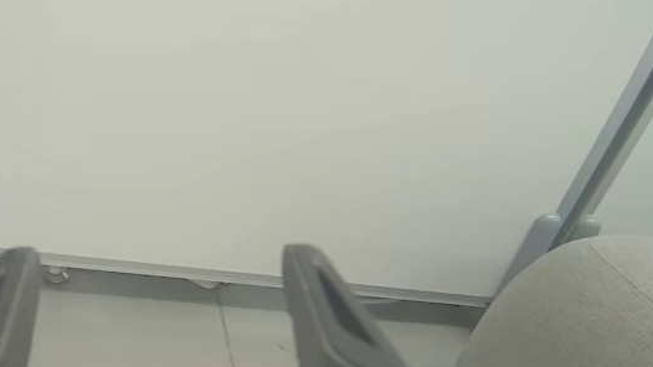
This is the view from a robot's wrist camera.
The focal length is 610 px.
Report the depth value at the spot at pixel [486, 225]. Use millimeters. Roughly is fine. Answer: 994
Which is the more distant of the spot at pixel [224, 103] and the spot at pixel [500, 169]? Answer: spot at pixel [500, 169]
i need the depth for the spot at pixel [416, 212]
Use millimeters. Roughly is fine. Answer: 944
